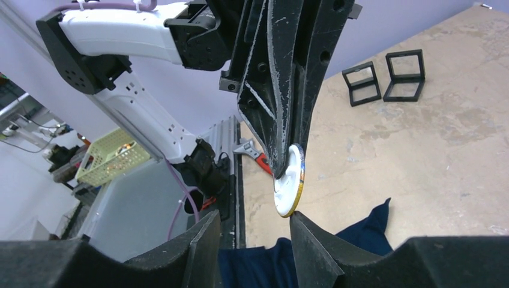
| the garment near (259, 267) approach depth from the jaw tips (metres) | 0.104 |
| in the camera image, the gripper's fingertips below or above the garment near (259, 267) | above |
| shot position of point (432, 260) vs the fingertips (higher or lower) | lower |
